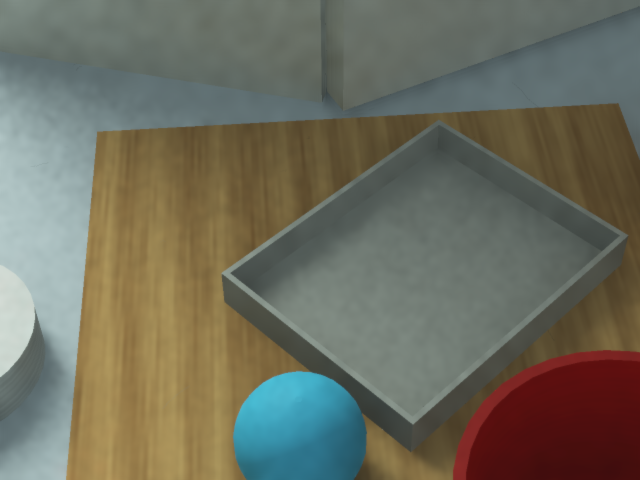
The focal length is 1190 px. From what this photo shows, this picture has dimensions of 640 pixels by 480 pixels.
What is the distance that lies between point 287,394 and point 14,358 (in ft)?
0.314

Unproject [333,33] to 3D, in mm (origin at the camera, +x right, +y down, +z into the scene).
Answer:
(5, -81, 466)

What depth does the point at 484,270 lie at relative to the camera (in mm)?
423

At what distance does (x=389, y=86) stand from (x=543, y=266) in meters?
0.110

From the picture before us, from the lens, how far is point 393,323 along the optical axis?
1.333 feet

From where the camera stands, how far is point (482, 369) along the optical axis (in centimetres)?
38.1

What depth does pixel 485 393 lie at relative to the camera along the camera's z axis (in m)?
0.389

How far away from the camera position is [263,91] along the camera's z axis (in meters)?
0.497

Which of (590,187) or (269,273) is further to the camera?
(590,187)

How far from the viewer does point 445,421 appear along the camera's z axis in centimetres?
38.2

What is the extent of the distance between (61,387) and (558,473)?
168 millimetres

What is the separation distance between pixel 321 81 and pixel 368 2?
45 mm

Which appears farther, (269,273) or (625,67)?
(625,67)

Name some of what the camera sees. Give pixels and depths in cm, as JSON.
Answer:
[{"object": "ball", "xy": [300, 430], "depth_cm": 33.5}]

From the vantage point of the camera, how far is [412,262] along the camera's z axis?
0.426m

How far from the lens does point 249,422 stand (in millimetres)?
342

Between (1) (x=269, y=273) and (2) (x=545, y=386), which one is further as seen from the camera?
(1) (x=269, y=273)

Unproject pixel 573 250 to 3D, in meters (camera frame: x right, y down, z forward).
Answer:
(0.092, 0.004, 0.429)
